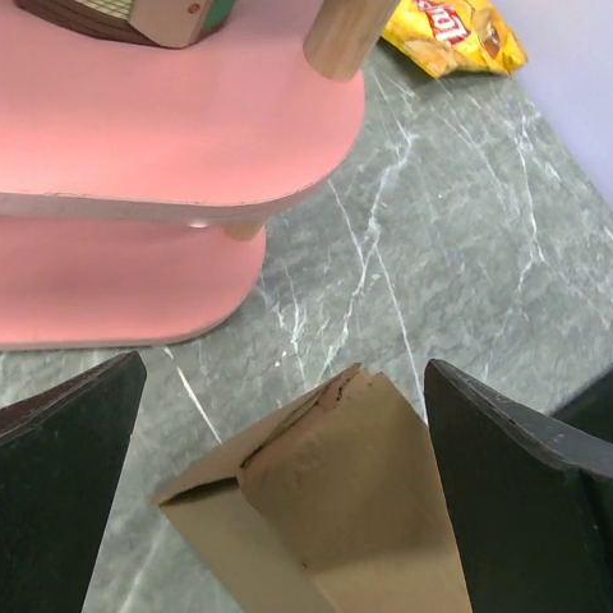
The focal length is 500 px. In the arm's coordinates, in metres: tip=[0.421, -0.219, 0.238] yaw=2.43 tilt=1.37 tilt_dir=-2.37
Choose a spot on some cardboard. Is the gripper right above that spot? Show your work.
Cardboard: pixel (316, 514)
Going straight down, the gripper lands at: (172, 473)
Gap right in the picture ≈ 0.023 m
Gap up in the picture ≈ -0.038 m
Picture right, in the arm's axes = (cos(yaw), sin(yaw)) = (cos(2.43), sin(2.43)) = (-0.757, 0.653)
Picture up, in the arm's axes = (-sin(yaw), cos(yaw)) = (-0.653, -0.757)
Move = gap right × picture right + gap up × picture up = 0.023 × (-0.757, 0.653) + (-0.038) × (-0.653, -0.757) = (0.007, 0.044) m
Target = tip + move = (0.421, -0.219) + (0.007, 0.044) = (0.428, -0.175) m
Distance to move = √(0.007² + 0.044²) = 0.045 m
Lined up (within 0.02 m)? 0.045 ≥ 0.02, so no
